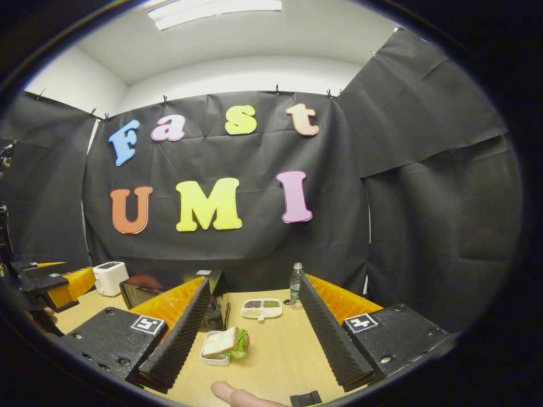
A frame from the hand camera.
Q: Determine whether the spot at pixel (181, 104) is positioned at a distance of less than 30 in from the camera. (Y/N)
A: N
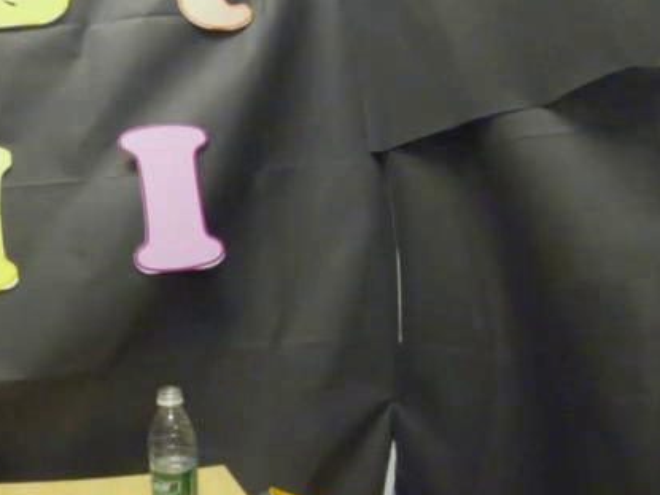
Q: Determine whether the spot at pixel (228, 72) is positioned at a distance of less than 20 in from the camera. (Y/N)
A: N
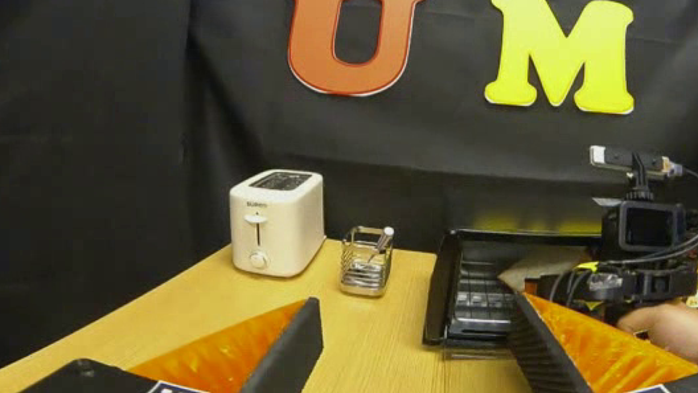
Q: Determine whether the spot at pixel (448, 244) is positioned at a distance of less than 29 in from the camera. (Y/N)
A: Y
